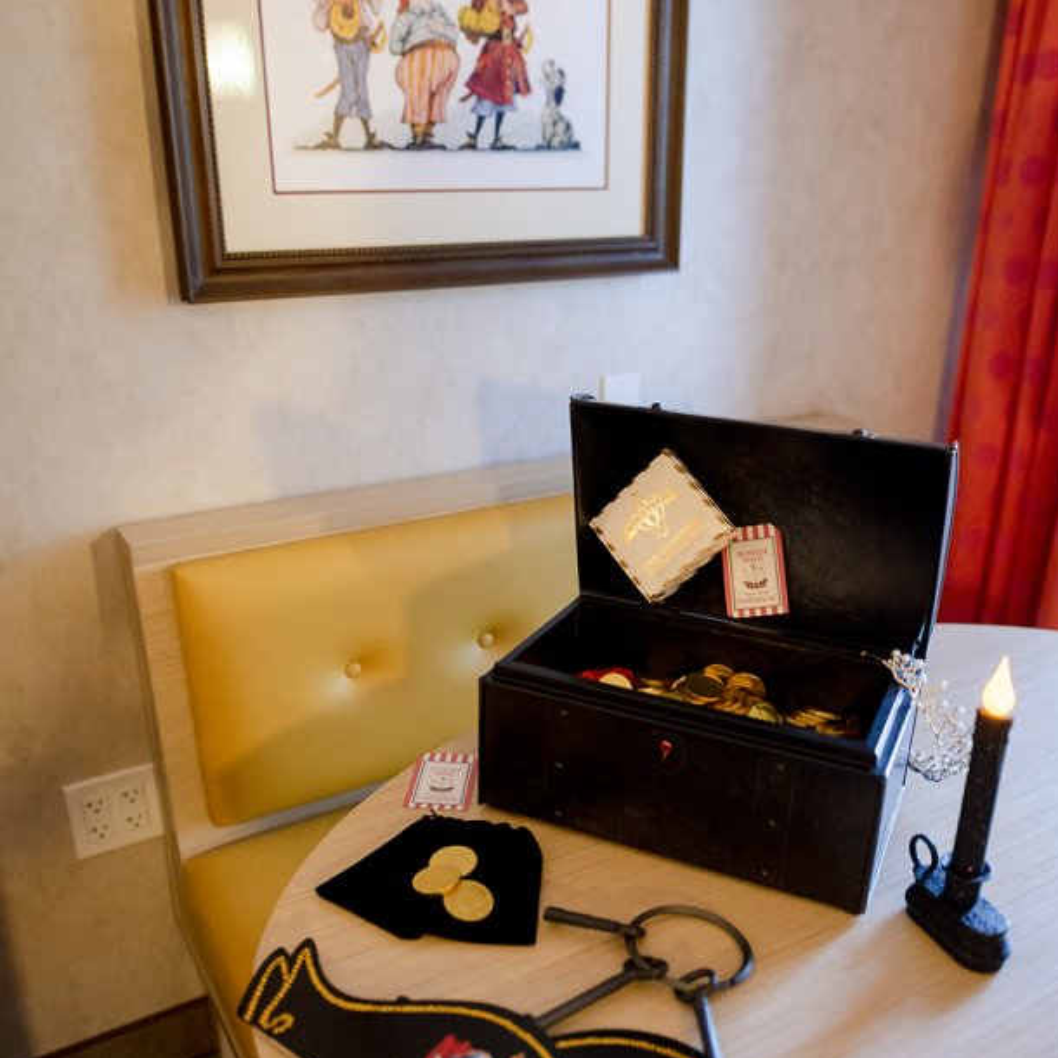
The length of the black velvet pouch at (x=432, y=913) is about 170 millimetres.
When the chest lid at (x=800, y=493) and the black candle holder at (x=956, y=909) are compared by distance to the camera, the closer is the black candle holder.
The longest visible dimension of the chest lid at (x=800, y=493) is 338 millimetres.
The pile of gold coins at (x=725, y=696) sits 1087 millimetres from the camera.
The range from the camera to the black velvet pouch at (x=432, y=913) is 902 millimetres.
